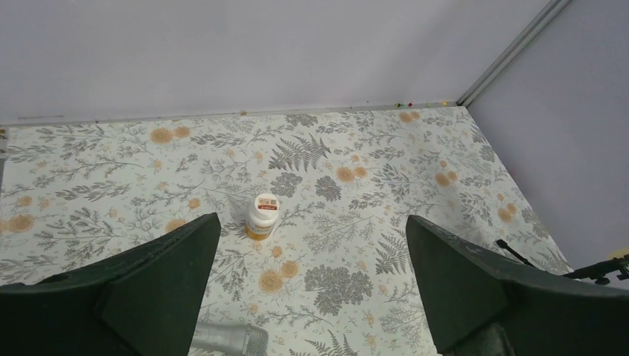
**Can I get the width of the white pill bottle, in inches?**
~1.9 inches.

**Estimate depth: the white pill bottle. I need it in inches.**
~19.4 inches.

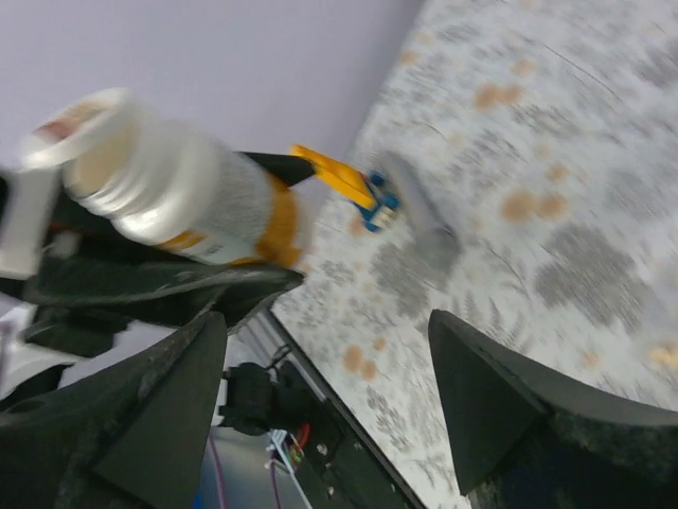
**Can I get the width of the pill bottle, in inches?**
~1.9 inches.

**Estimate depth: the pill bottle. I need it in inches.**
~6.6 inches.

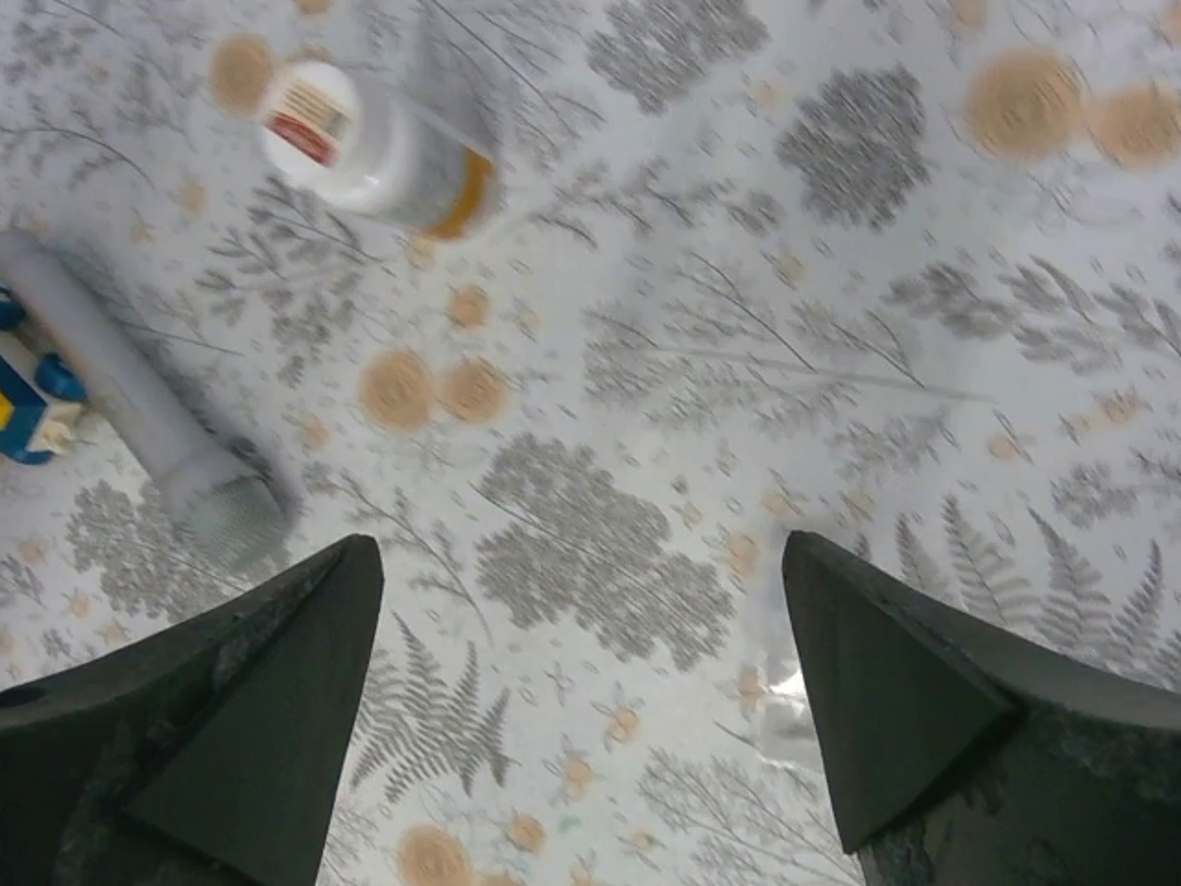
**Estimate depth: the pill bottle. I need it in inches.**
~10.6 inches.

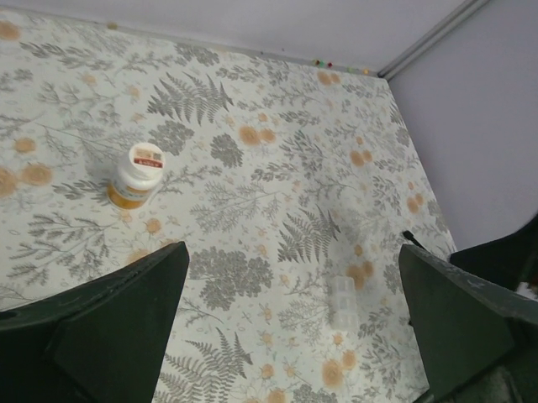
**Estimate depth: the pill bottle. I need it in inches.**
~15.7 inches.

